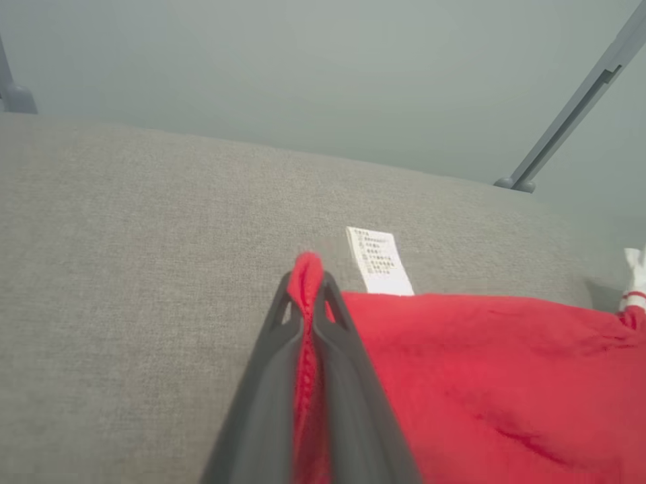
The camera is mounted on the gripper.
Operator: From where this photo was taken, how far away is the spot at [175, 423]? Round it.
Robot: 0.12 metres or so.
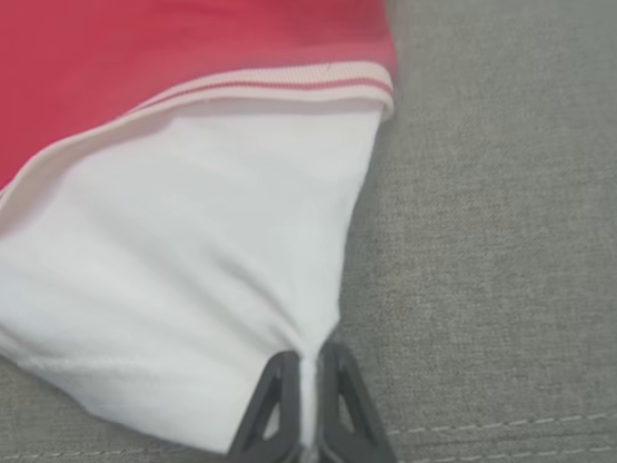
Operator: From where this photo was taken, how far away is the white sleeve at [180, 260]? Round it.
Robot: 0.14 metres or so.
